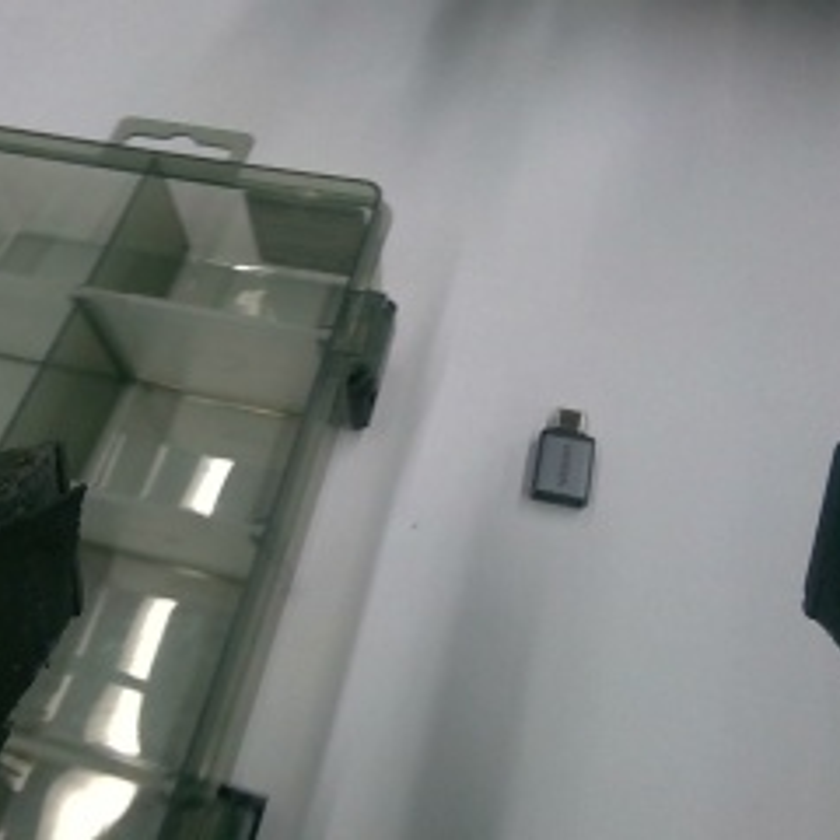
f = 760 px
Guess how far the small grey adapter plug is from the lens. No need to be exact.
19 cm.
